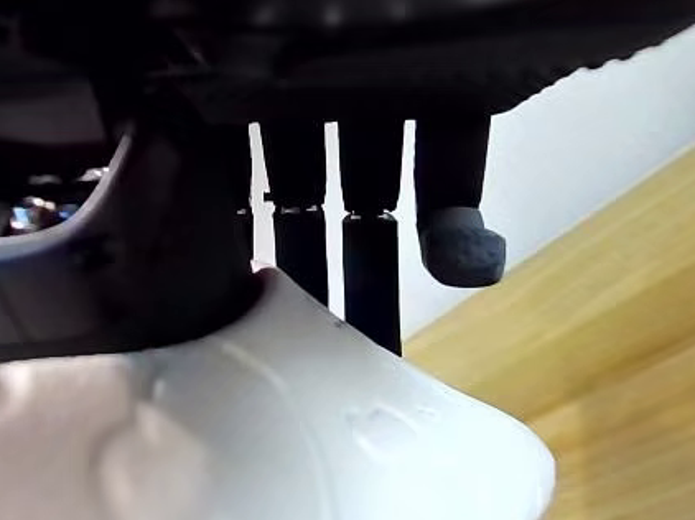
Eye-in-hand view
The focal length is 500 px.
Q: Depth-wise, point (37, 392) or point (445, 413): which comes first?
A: Point (37, 392) is nearer.
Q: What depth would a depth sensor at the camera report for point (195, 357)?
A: 65 millimetres, roughly.
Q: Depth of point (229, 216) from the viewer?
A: Close to 71 millimetres.
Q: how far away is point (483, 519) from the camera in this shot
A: It's about 86 millimetres away.
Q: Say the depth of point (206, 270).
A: Somewhere near 65 millimetres.
